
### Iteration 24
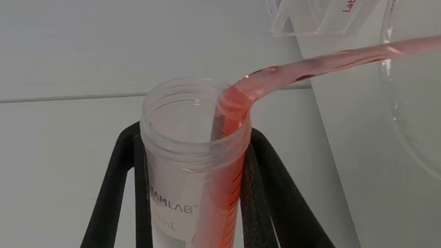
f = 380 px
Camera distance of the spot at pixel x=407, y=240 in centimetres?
30.6 centimetres
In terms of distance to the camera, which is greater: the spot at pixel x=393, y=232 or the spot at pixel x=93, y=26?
the spot at pixel x=93, y=26
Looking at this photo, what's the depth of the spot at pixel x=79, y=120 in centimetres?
38.1 centimetres
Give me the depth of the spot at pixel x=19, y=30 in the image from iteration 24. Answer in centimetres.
42.2 centimetres

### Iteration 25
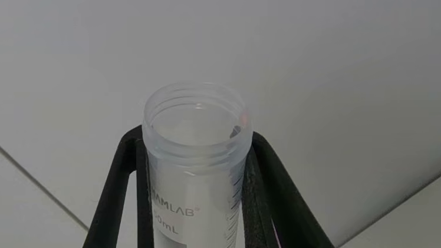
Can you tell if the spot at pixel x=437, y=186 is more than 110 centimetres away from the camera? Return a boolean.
false
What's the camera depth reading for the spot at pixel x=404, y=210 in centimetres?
44.8 centimetres

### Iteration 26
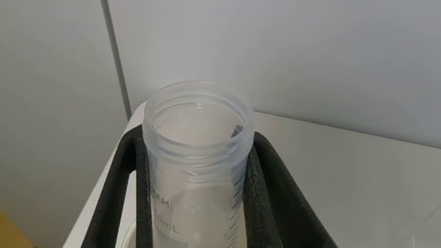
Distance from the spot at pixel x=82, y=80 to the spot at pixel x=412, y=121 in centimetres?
28.9 centimetres
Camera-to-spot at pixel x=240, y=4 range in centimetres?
26.7 centimetres
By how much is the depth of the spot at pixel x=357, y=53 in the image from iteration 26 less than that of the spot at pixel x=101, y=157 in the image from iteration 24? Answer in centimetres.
8.8 centimetres
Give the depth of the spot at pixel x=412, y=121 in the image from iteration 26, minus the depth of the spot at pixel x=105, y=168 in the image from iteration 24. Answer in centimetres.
-5.1 centimetres
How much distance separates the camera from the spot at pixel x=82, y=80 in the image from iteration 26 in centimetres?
36.9 centimetres
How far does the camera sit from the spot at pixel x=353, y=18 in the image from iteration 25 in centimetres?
36.5 centimetres
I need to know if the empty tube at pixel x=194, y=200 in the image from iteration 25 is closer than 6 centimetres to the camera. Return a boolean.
false
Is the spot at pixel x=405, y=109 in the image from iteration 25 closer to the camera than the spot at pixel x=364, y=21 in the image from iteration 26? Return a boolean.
false
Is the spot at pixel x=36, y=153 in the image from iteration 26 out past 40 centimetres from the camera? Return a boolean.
true
